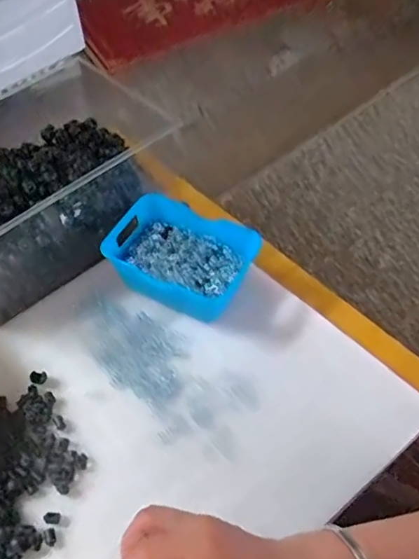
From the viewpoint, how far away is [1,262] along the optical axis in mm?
522

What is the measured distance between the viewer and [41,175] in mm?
590

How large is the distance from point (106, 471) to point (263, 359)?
0.647 feet

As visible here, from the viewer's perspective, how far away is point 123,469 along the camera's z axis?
18.31 inches

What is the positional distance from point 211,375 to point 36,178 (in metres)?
0.31

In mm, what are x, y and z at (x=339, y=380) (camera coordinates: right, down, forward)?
(128, 103, 522)

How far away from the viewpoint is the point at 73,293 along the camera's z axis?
23.22 inches

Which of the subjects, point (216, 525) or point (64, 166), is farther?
point (64, 166)

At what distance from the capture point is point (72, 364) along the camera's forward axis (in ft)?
1.73

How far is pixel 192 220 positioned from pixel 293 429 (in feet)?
0.84

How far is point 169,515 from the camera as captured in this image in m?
0.37

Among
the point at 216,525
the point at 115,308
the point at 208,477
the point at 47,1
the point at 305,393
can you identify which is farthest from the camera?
the point at 47,1

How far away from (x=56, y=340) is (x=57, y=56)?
4.501 ft

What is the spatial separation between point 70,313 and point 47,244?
0.09m

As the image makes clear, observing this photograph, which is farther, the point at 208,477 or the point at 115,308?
the point at 115,308

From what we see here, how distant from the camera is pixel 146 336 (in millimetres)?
547

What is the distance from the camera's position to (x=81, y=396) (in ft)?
1.65

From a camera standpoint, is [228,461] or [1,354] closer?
[228,461]

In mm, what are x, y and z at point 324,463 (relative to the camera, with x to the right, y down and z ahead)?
(105, 171, 474)

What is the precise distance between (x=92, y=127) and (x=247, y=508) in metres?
0.51

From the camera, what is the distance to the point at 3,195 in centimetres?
57.4

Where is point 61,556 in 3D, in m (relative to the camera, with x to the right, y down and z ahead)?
(-0.129, 0.242, 0.416)

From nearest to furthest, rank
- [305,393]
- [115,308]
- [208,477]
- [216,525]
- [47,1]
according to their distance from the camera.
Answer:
1. [216,525]
2. [208,477]
3. [305,393]
4. [115,308]
5. [47,1]
